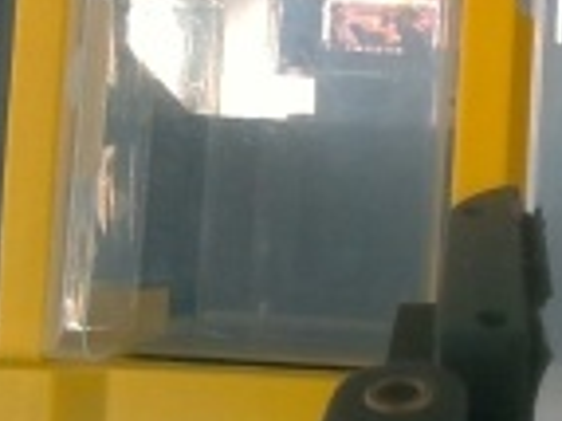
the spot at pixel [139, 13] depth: 201 mm.
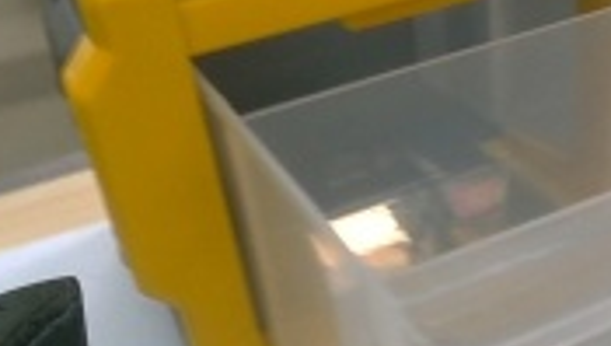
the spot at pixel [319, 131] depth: 191 mm.
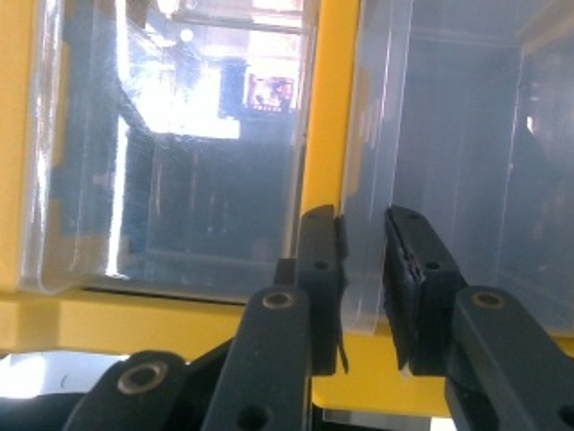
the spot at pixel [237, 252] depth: 124 mm.
